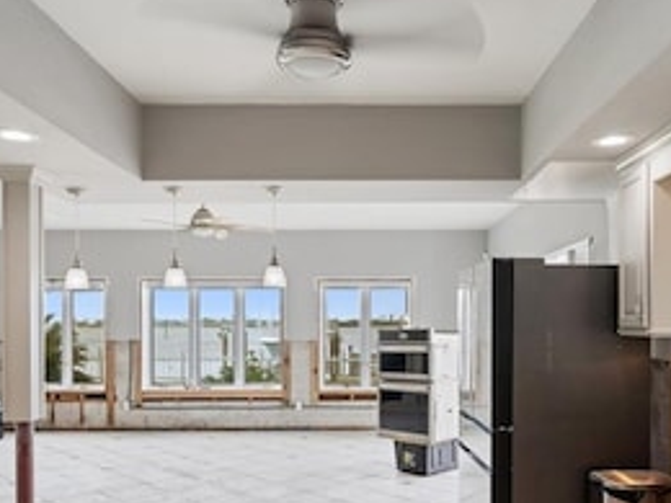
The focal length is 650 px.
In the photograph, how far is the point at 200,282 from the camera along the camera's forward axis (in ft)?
30.2

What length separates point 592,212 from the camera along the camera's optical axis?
474 cm

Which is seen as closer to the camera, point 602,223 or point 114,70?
point 114,70

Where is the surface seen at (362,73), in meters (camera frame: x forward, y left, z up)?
(3.54, -0.16, 0.91)

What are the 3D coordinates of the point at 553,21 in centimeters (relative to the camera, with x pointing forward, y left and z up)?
(290, -96, 97)

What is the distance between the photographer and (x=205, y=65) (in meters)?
3.47

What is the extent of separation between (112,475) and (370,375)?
391cm

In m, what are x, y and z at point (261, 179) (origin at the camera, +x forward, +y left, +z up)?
(4.03, 0.43, 0.40)

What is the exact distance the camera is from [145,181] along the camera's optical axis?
4.12 metres

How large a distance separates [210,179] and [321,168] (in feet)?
2.20

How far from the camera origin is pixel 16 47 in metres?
2.72

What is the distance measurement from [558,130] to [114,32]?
213 cm

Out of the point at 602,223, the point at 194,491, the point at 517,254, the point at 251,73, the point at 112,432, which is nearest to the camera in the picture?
the point at 251,73

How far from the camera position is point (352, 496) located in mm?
5510

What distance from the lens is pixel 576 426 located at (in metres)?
3.54

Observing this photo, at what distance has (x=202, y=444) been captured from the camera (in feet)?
26.2

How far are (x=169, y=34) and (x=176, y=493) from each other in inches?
163

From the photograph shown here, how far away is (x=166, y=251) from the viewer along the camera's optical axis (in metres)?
9.40

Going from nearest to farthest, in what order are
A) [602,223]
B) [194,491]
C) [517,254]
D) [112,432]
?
[602,223]
[194,491]
[517,254]
[112,432]

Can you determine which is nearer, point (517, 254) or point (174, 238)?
point (517, 254)

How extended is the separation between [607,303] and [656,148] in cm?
92

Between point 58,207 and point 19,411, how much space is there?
4.23 m
